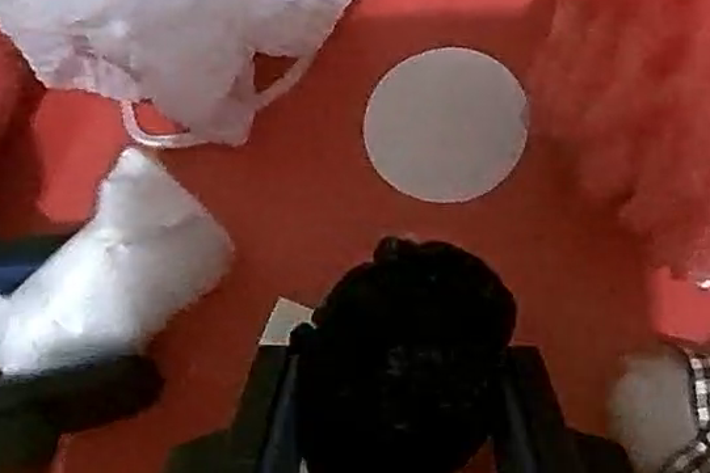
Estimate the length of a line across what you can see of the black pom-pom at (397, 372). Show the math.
Physical span ≈ 3.2 cm
Opposite edges: (323, 298), (477, 452)
Apparent span = √((477 − 323)² + (452 − 298)²) = 218 px
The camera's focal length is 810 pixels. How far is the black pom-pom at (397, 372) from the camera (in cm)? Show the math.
Depth = focal length × physical span / apparent span = 810 × 3.2 / 218 = 11.9 cm
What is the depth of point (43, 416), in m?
0.122
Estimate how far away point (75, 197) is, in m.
0.174
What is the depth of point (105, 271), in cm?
13.1
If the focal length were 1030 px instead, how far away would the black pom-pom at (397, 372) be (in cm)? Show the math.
Depth = focal length × physical span / apparent span = 1030 × 3.2 / 218 = 15.1 cm
